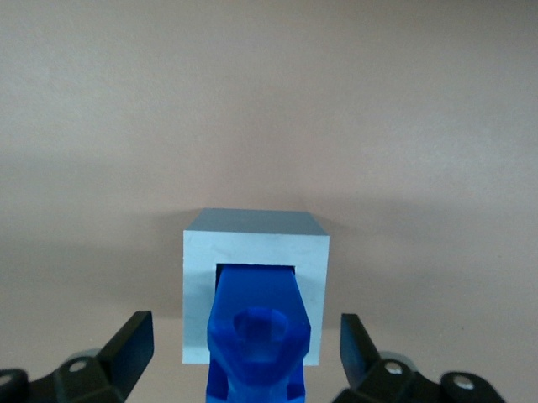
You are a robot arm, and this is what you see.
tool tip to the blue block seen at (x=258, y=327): 0.3 in.
